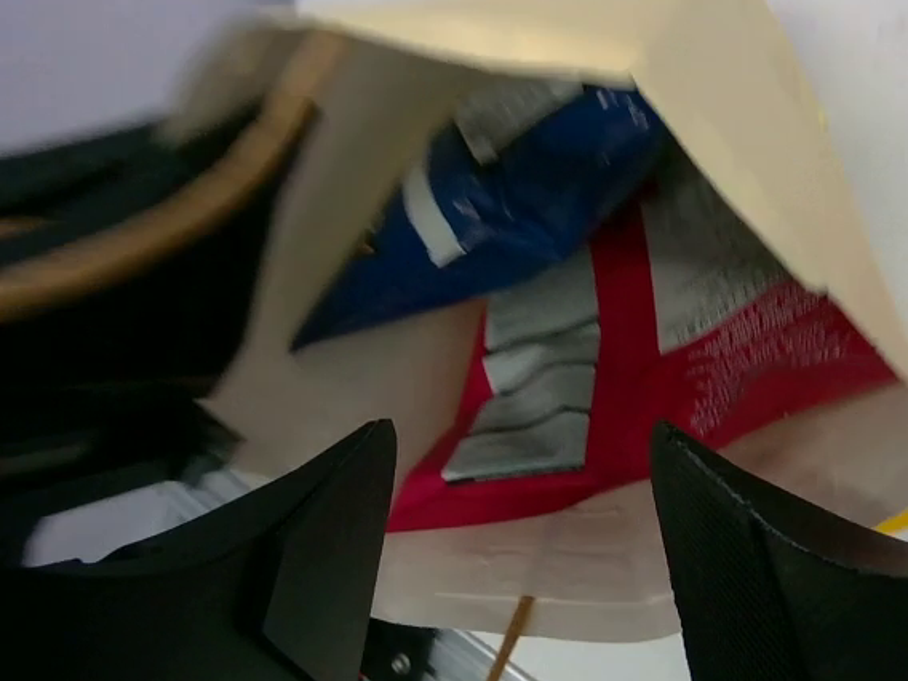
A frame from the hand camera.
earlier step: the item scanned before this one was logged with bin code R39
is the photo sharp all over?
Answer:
no, it's a bit blurry, especially at the left
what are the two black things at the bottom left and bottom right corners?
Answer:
gripper fingers
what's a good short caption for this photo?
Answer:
gripper reaching toward packets in a paper bag
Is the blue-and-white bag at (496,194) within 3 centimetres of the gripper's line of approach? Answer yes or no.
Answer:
Yes.
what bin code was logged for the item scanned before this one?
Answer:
R39
